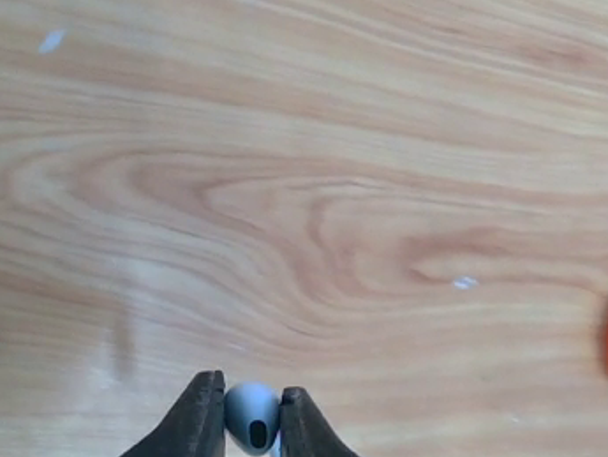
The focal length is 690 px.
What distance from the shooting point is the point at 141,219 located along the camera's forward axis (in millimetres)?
194

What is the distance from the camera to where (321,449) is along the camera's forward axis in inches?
3.94

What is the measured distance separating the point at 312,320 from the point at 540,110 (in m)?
0.126

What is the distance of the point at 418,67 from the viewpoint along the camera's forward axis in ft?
0.801

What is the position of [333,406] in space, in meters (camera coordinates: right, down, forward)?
(0.010, 0.061, 0.233)

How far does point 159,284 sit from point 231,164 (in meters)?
0.042

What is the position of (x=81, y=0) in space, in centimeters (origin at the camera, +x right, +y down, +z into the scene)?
(-5.8, -5.9, 18.3)

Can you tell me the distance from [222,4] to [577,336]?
20.2 centimetres

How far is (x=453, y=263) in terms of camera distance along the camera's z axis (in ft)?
0.848

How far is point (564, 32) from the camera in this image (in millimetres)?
281

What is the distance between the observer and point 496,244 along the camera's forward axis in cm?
26.9

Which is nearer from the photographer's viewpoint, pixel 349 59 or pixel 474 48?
pixel 349 59

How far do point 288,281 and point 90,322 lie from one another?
0.064m

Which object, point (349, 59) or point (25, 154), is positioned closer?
point (25, 154)

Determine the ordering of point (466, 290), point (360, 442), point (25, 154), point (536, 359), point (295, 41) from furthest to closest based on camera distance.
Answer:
1. point (536, 359)
2. point (466, 290)
3. point (360, 442)
4. point (295, 41)
5. point (25, 154)

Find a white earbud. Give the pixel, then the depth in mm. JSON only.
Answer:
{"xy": [252, 415], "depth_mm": 134}

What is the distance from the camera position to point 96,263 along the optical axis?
0.613 ft

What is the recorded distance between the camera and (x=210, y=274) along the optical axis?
0.206 meters
